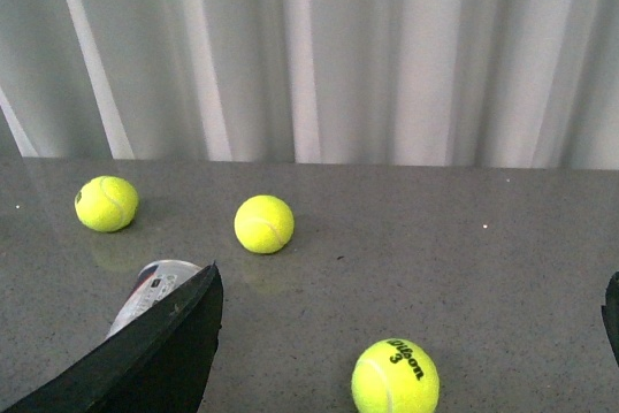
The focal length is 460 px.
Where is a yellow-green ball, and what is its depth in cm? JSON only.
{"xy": [394, 384], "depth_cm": 31.2}
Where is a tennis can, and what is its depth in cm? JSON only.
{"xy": [153, 288], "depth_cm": 38.9}
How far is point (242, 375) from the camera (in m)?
0.40
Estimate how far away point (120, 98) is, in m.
0.69
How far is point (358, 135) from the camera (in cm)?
75.9
